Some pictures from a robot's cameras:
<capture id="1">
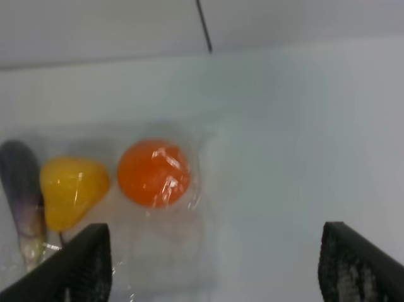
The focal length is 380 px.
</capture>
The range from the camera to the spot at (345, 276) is 10.0 centimeters.
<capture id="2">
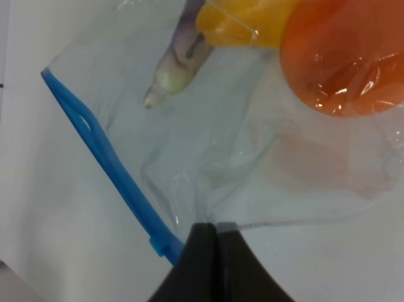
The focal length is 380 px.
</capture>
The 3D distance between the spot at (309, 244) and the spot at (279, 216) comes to 3.0 centimeters.
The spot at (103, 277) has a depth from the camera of 42.9 centimeters.
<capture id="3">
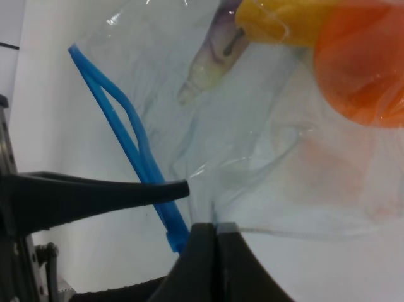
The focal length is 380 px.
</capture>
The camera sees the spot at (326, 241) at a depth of 28.5 centimeters.
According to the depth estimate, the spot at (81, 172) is 48.8 centimeters from the camera.
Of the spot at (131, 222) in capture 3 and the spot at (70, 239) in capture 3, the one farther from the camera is the spot at (70, 239) in capture 3.
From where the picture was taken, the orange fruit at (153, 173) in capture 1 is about 39.1 centimeters away.
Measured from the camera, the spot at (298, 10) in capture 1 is 45.7 centimeters away.
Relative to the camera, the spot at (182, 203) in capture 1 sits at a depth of 43.9 centimeters.
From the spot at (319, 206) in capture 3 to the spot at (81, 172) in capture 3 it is 31.6 centimeters.
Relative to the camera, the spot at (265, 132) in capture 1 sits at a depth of 46.4 centimeters.
